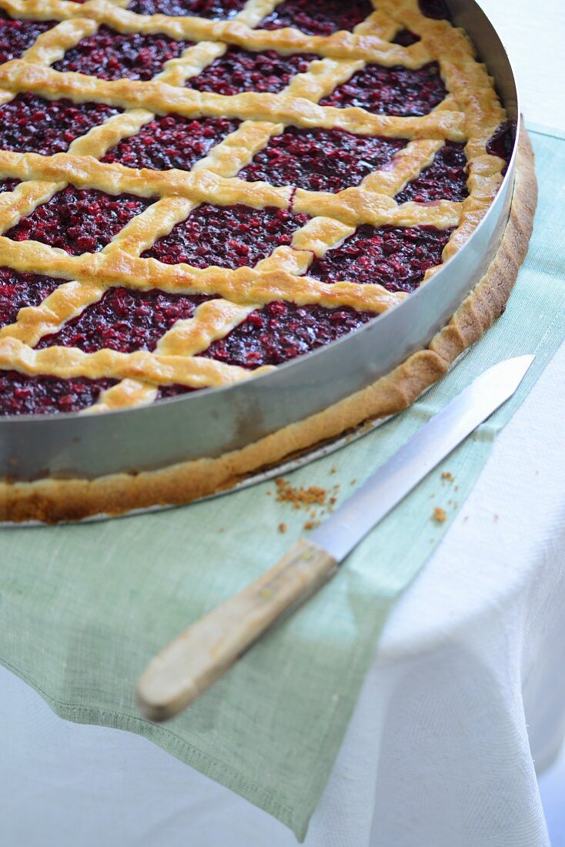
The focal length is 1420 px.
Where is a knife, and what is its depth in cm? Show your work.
Position in the image: (315, 552)
Opposite edges: (142, 711), (532, 356)
Size in pixels = sqrt((532 - 142)^2 + (711 - 356)^2) = 527 px
Actual size ≈ 20.6 cm
Depth = focal length * actual size / size in pixels = 1420 * 20.6 / 527 = 55.5 cm
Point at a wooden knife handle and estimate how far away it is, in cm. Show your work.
Position in the image: (229, 632)
Opposite edges: (141, 708), (323, 550)
Size in pixels = sqrt((323 - 141)^2 + (708 - 550)^2) = 241 px
Actual size ≈ 8.9 cm
Depth = focal length * actual size / size in pixels = 1420 * 8.9 / 241 = 52.4 cm
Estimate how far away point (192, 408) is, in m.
0.58
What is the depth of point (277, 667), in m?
0.55
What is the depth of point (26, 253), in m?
0.70
